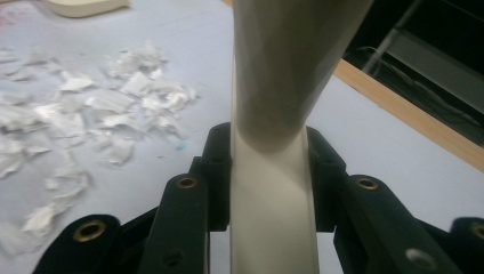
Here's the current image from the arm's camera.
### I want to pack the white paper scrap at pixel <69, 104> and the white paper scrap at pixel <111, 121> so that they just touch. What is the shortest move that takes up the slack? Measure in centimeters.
2.5 centimeters.

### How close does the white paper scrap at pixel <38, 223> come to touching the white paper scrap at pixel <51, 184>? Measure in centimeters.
1.4 centimeters.

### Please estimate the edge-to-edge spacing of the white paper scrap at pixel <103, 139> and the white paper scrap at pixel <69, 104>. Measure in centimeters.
3.0 centimeters.

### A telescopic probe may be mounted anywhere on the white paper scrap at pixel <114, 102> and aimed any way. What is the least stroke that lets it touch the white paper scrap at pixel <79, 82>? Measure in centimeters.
1.7 centimeters.

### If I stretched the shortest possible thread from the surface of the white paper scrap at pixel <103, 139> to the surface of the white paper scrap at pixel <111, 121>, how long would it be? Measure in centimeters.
0.8 centimeters.

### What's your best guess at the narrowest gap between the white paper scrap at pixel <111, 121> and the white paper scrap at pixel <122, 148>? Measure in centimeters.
1.4 centimeters.

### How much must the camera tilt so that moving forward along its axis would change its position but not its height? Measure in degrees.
51°.

